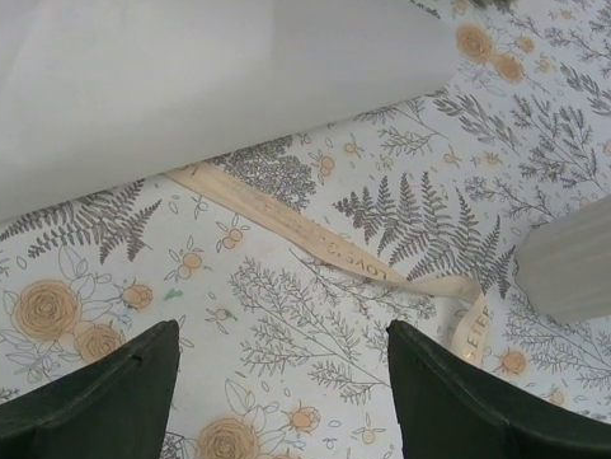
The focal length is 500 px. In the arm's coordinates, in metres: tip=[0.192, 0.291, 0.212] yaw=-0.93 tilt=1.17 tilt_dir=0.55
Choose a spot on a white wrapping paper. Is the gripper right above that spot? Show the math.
White wrapping paper: pixel (59, 79)
Where the gripper would land: (225, 380)
Offset right in the picture ≈ -0.113 m
Offset up in the picture ≈ 0.170 m
Picture right, in the arm's axes = (cos(yaw), sin(yaw)) = (cos(-0.93), sin(-0.93)) = (0.598, -0.802)
Picture up, in the arm's axes = (-sin(yaw), cos(yaw)) = (0.802, 0.598)
Move = offset right × picture right + offset up × picture up = -0.113 × (0.598, -0.802) + 0.170 × (0.802, 0.598) = (0.069, 0.192) m
New position = tip + move = (0.192, 0.291) + (0.069, 0.192) = (0.261, 0.483) m
Distance to move = √(0.069² + 0.192²) = 0.204 m
Lined up (within 0.02 m)? 0.204 ≥ 0.02, so no
